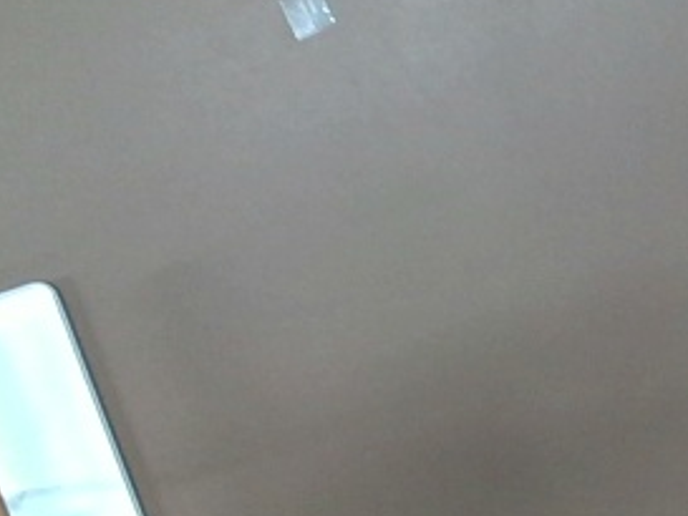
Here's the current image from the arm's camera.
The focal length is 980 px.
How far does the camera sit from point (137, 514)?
Approx. 61.2 cm.

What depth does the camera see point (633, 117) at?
Approx. 55.2 cm.

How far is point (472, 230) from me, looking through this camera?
Approx. 57.1 cm.

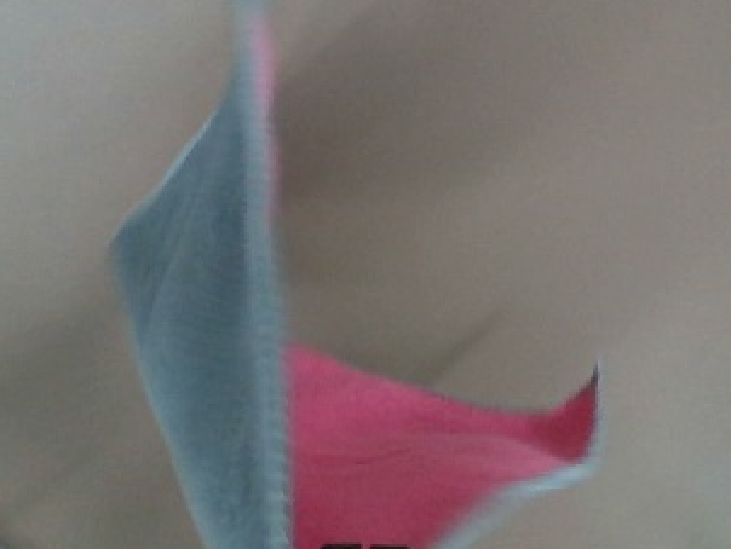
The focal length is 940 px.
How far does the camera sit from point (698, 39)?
Approx. 52.4 cm.

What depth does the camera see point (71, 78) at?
Approx. 45.5 cm.

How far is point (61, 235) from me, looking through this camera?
Approx. 47.6 cm.

